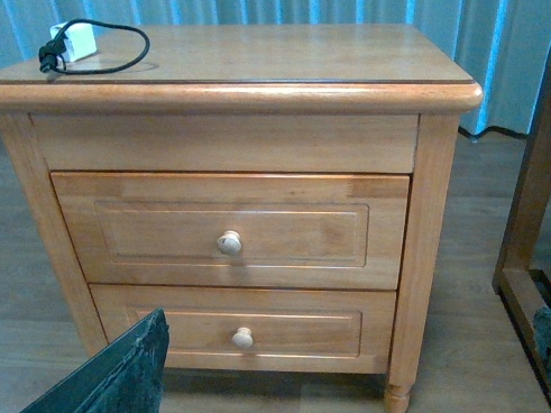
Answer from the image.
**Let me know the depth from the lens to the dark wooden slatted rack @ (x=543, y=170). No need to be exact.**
~72 centimeters

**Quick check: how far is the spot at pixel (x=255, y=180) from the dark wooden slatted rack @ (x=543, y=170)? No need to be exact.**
~54 centimeters

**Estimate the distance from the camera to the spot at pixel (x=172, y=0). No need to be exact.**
~149 centimeters

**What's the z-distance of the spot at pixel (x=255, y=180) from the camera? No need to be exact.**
~46 centimeters

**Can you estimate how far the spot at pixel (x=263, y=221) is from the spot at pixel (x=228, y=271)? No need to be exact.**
~8 centimeters

